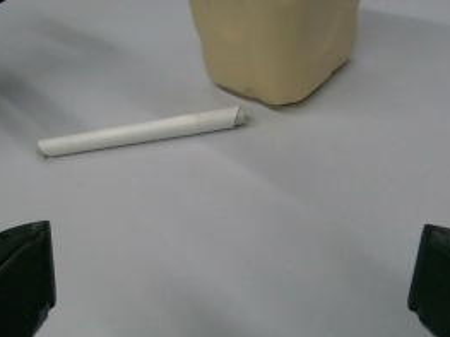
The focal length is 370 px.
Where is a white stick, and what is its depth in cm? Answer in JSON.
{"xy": [216, 120], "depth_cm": 23.0}
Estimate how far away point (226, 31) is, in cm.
21.1
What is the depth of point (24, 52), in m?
0.389
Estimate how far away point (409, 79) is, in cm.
22.4
